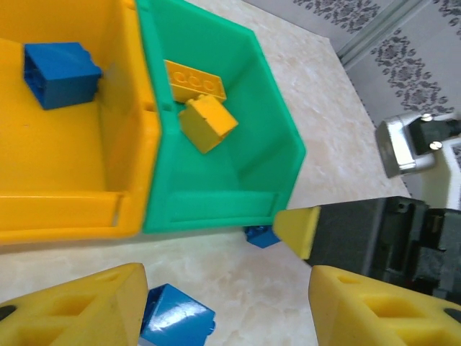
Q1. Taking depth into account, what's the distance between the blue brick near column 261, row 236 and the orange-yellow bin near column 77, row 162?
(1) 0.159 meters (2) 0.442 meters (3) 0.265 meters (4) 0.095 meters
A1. 1

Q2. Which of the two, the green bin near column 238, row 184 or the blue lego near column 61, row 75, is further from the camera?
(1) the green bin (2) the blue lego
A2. 1

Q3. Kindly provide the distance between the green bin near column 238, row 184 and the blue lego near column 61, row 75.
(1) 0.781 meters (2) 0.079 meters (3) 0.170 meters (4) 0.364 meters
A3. 3

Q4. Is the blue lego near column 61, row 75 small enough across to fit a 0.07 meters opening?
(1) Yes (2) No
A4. 1

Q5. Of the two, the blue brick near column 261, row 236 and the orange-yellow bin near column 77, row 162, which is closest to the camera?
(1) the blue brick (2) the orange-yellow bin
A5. 2

